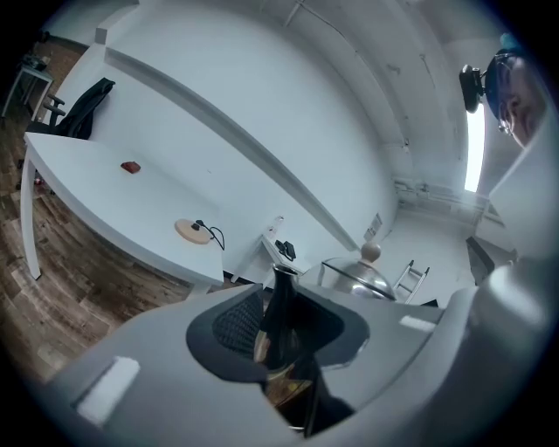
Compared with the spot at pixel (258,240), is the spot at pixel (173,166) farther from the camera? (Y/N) N
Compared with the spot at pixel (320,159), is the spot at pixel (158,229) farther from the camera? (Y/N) N
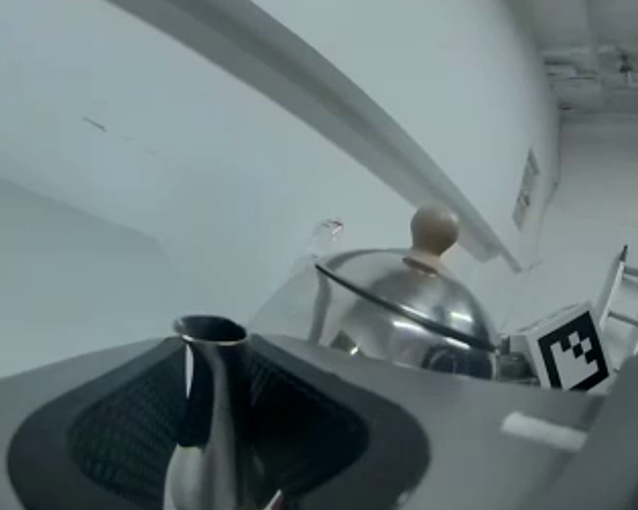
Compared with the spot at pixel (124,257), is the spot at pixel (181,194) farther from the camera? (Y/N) Y
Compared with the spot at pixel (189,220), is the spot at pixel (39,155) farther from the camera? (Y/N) N
